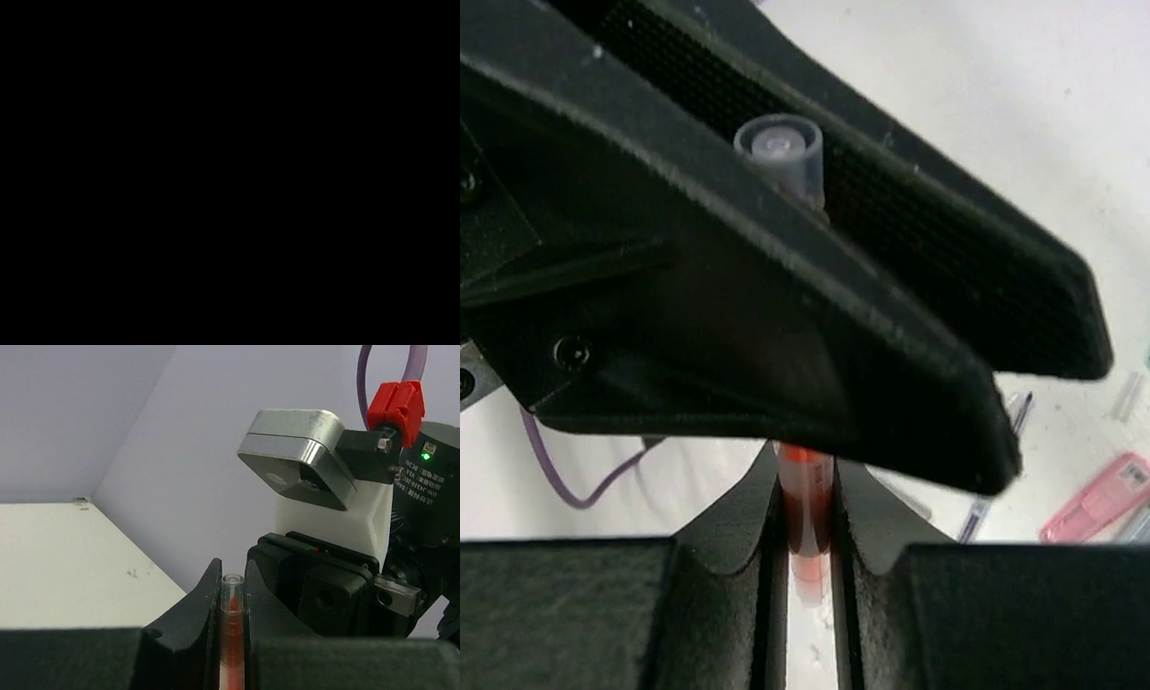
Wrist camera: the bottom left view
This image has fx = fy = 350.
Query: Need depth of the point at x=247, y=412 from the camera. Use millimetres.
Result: 812
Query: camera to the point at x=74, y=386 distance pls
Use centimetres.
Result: 70.6
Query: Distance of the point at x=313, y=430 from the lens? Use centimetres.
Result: 12.5
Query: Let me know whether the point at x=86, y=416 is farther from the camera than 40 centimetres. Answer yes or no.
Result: yes
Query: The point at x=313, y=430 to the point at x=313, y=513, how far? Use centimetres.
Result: 4.6
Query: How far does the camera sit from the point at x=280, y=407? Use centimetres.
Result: 77.9
